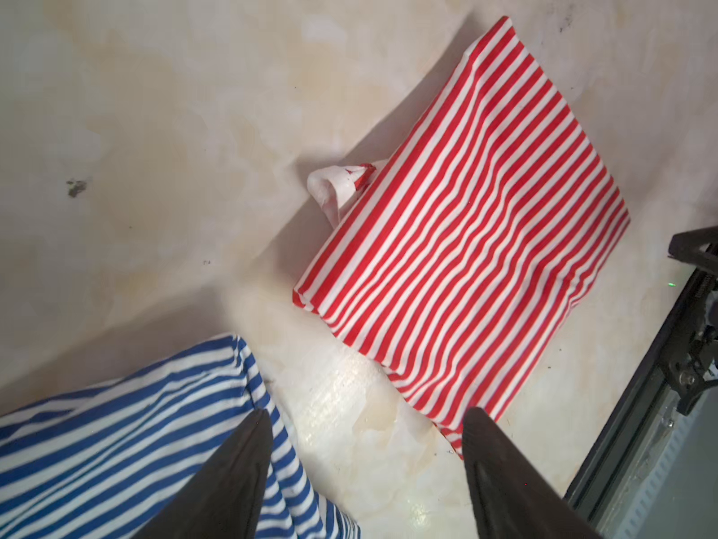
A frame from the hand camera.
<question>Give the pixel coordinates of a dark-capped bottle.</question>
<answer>Not in frame</answer>
<question>Give the pixel coordinates of the pale strap.</question>
<answer>(329,187)</answer>
